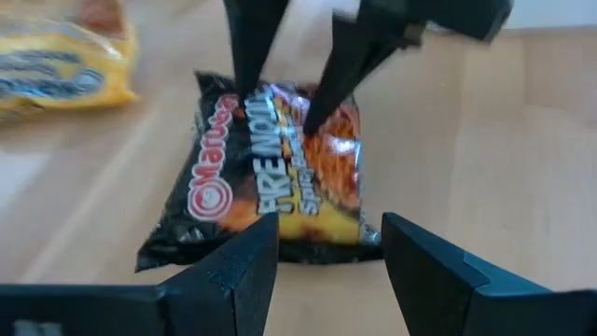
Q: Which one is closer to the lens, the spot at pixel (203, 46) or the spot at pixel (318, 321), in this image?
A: the spot at pixel (318, 321)
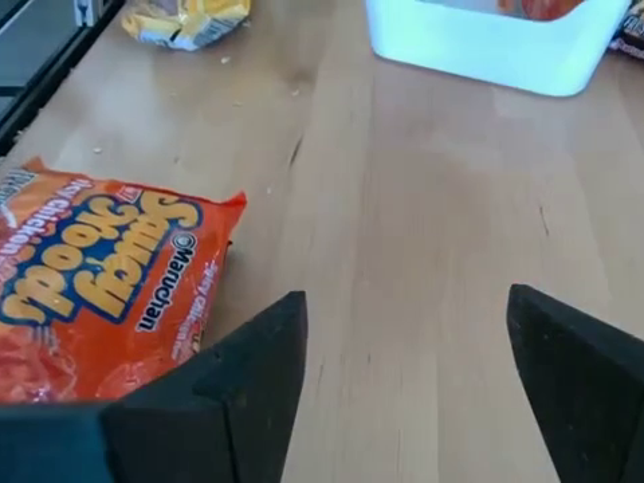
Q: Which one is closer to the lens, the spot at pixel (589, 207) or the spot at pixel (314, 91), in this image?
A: the spot at pixel (589, 207)
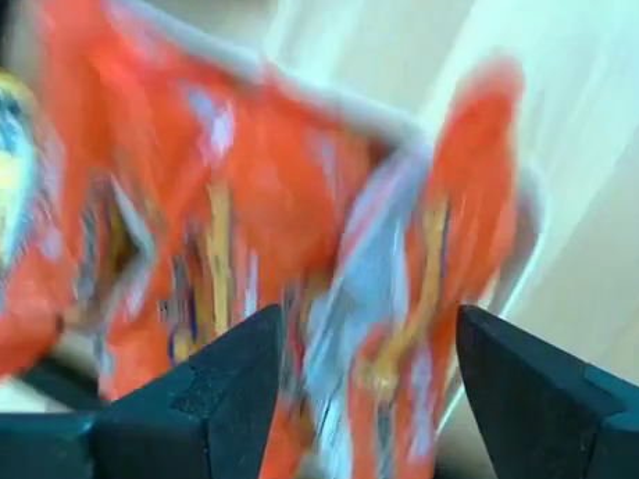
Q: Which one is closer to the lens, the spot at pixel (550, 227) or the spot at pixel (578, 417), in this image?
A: the spot at pixel (578, 417)
